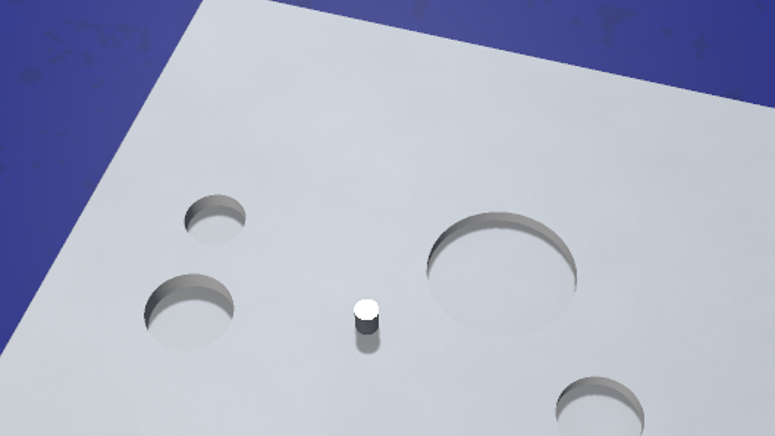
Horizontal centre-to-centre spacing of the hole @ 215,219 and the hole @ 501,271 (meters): 0.077 meters
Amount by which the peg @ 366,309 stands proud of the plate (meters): 0.007 meters
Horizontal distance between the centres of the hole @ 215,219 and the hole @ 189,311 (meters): 0.029 meters
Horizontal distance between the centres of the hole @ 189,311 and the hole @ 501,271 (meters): 0.080 meters
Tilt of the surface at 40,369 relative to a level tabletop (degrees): 0 degrees
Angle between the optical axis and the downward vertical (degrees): 37 degrees
